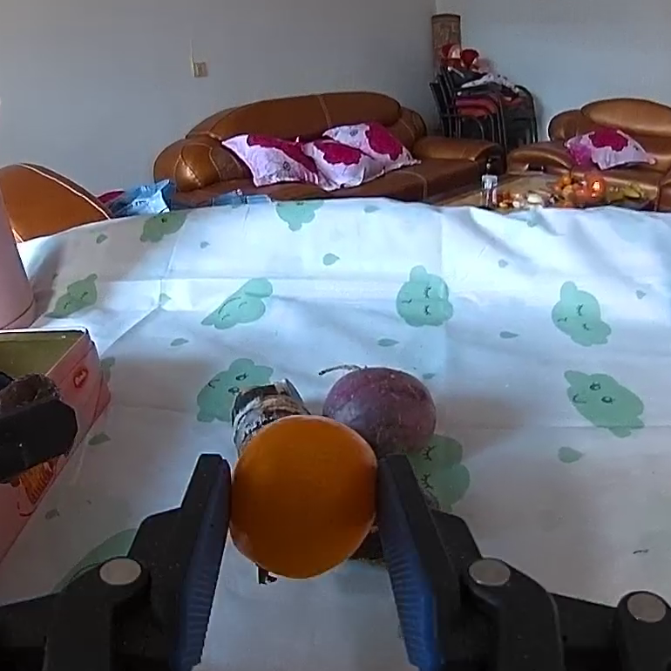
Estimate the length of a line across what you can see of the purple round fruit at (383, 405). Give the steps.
Real span ≈ 4.8 cm
Opposite edges: (342, 376), (430, 440)
Span in the image = sqrt((430 - 342)^2 + (440 - 376)^2) = 109 px
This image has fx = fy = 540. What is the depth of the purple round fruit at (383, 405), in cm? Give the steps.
Depth = focal length * real span / span in the image = 540 * 4.8 / 109 = 23.8 cm
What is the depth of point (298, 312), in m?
0.41
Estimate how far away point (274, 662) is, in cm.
15.7
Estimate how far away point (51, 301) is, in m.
0.49
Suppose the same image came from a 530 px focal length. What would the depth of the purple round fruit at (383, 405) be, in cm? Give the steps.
Depth = focal length * real span / span in the image = 530 * 4.8 / 109 = 23.3 cm
